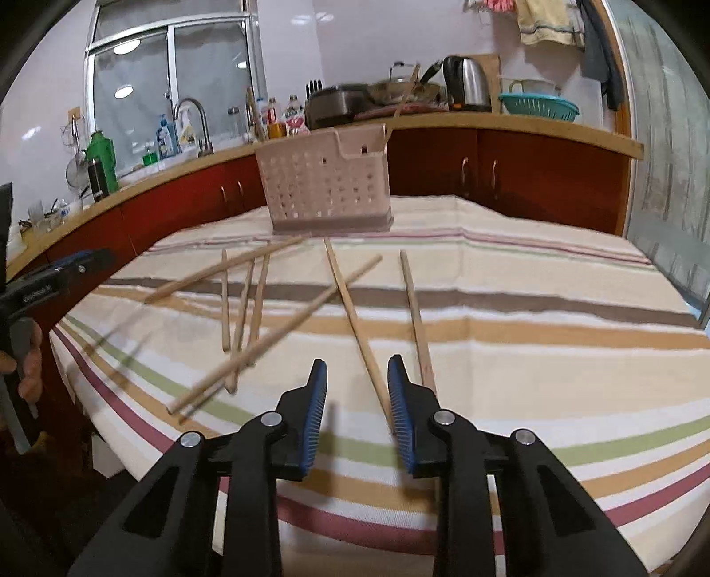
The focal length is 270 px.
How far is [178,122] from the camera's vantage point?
100.8cm

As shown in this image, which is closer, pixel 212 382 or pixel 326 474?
pixel 326 474

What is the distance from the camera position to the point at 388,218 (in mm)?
363

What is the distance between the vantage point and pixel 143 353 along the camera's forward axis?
0.200m

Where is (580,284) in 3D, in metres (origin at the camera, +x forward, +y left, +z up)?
(0.205, -0.225, 0.015)

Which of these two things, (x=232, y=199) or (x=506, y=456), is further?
(x=232, y=199)

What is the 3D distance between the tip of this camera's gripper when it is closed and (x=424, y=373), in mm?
47

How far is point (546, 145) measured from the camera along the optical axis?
1.387ft

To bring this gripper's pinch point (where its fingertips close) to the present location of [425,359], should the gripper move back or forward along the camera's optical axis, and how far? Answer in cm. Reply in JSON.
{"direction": "forward", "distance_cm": 3.3}

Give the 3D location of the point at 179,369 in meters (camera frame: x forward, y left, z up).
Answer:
(0.180, 0.142, -0.056)

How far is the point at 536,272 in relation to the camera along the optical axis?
23.1 centimetres

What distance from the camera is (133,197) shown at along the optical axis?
0.608m

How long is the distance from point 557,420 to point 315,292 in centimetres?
21.7

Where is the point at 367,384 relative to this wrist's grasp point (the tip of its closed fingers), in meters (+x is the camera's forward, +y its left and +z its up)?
(0.026, -0.005, -0.014)

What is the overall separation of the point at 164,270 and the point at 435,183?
2.278 feet

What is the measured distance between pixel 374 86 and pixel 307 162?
84.4 centimetres

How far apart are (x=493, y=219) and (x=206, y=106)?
1739 millimetres

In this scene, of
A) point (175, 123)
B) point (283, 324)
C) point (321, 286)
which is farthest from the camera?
point (175, 123)

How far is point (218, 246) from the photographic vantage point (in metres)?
0.418

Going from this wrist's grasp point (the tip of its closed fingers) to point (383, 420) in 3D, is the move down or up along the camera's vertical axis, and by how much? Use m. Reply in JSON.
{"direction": "down", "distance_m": 0.028}

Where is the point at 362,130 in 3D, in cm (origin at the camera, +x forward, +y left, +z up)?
(33.4, -0.8, 24.0)

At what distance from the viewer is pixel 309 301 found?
238mm

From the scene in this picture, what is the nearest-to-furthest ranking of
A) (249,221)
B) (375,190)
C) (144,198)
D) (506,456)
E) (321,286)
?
(506,456), (321,286), (375,190), (249,221), (144,198)

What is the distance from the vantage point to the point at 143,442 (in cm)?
12.0

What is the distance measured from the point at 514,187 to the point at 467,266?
46.0 centimetres

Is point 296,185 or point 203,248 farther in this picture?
point 203,248

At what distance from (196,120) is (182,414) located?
161.3 centimetres
